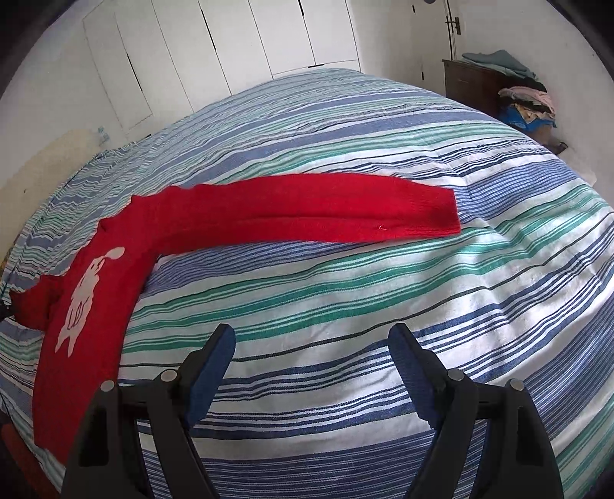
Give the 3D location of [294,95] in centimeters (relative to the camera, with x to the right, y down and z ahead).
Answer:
(-4.6, -55.9, 64.9)

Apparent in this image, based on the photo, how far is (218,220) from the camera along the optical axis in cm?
24.8

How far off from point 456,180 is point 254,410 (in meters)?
0.295

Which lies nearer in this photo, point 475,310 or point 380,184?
point 475,310

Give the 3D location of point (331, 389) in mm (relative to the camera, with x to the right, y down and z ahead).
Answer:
(14, 78, 129)

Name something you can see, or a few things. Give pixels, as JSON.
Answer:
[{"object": "red sweater", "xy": [92, 307]}, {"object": "dark dresser", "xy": [472, 88]}]

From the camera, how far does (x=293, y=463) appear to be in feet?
0.333

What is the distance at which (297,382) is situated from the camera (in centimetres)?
13.7

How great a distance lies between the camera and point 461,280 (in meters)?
0.148

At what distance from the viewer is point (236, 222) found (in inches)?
9.03

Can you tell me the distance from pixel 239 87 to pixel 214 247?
6.956 ft

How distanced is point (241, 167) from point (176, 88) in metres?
2.094

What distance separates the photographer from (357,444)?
10.4 centimetres

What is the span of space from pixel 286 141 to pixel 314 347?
34.7cm

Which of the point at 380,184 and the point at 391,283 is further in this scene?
the point at 380,184

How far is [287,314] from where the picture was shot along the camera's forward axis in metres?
0.172

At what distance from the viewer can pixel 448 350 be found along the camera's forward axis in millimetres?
124

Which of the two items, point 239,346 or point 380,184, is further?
point 380,184
